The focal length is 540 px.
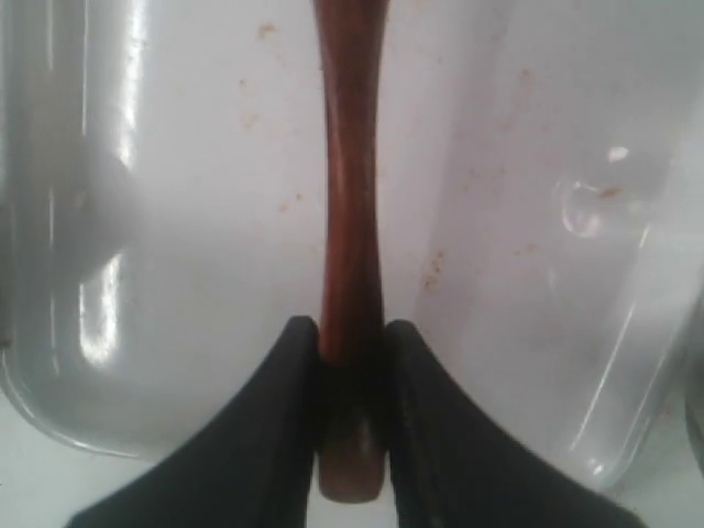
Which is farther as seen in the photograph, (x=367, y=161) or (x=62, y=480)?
(x=62, y=480)

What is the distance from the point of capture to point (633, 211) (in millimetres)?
152

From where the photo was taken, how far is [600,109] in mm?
146

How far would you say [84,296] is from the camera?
15.8cm

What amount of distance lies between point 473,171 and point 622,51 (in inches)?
1.89

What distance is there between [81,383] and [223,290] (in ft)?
0.175

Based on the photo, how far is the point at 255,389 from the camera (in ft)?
0.289

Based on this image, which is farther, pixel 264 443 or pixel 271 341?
pixel 271 341

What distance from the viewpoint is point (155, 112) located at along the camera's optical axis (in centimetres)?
14.5

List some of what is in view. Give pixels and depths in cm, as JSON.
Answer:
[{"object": "white tray", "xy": [186, 242], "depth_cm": 15.4}]

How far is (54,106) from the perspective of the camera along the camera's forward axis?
143 mm

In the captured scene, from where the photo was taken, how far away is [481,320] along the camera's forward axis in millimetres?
160

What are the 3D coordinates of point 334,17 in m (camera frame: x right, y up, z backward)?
(-0.003, 0.038, -0.093)

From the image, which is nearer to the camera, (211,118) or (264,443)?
(264,443)

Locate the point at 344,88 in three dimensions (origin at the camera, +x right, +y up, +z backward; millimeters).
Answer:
(-1, 26, -96)

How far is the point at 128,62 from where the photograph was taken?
0.465 ft

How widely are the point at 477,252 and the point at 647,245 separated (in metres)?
0.047

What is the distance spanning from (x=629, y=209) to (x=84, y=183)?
15.0 cm
